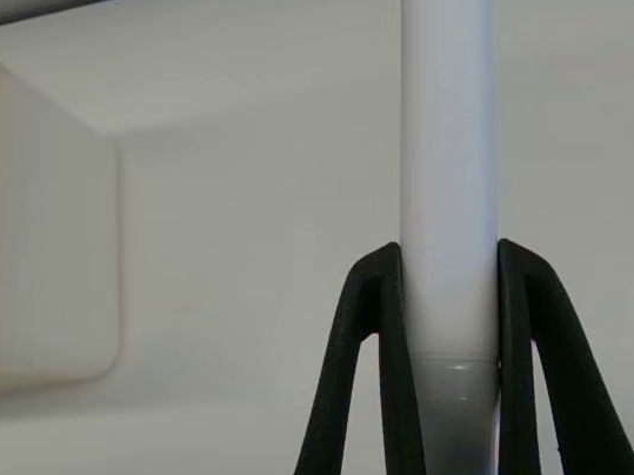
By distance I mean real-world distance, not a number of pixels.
The segment joining pixel <619, 102> and pixel <22, 128> has a length of 20.5 cm.
Relative to the camera, pixel <615, 303> sits at a depth of 24.1 cm.
Measured point to point, pixel <359, 11> and pixel <234, 441> are 17.0 cm apart.
Pixel <619, 102> has a depth from the camera of 26.1 cm.
The camera sees pixel <359, 11> at a depth of 30.3 cm.
